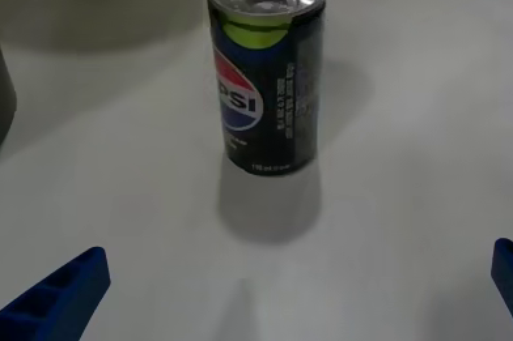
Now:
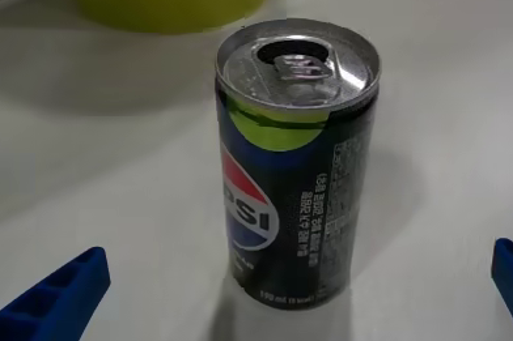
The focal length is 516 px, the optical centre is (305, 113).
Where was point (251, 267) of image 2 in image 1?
[244, 143]
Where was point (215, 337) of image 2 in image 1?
[221, 199]
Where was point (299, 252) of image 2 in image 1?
[278, 126]
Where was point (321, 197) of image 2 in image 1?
[291, 82]
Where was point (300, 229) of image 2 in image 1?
[278, 107]
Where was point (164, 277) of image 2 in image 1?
[176, 164]
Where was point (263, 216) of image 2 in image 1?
[251, 100]
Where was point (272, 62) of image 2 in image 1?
out of view
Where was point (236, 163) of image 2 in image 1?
[228, 62]
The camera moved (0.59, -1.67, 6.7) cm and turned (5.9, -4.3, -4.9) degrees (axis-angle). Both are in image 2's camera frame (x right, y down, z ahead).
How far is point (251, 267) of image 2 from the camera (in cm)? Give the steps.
Match in image 1: (244, 143)
Lens distortion: small
Without the rotation = (244, 143) rotated by (-5.9, 4.3, 4.9) degrees = (278, 193)
Shift in y = 193 − 267 = -74 px
Pixels from centre = 193 − 113 = 80 px
Depth = (focal length × move down − pixels from centre × move ahead) ÷ shift = (516 × (-1.67) − 80 × 6.7) ÷ (-74) = (-861.72 − 536) ÷ (-74) = -1397.72 ÷ (-74) = 18.9 cm
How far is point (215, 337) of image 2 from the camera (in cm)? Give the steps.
Match in image 1: (221, 199)
Lens distortion: small
Without the rotation = (221, 199) rotated by (-5.9, 4.3, 4.9) degrees = (250, 248)
Shift in y = 248 − 337 = -89 px
Pixels from centre = 248 − 113 = 135 px
Depth = (focal length × move down − pixels from centre × move ahead) ÷ shift = (516 × (-1.67) − 135 × 6.7) ÷ (-89) = (-861.72 − 904.5) ÷ (-89) = -1766.22 ÷ (-89) = 19.8 cm
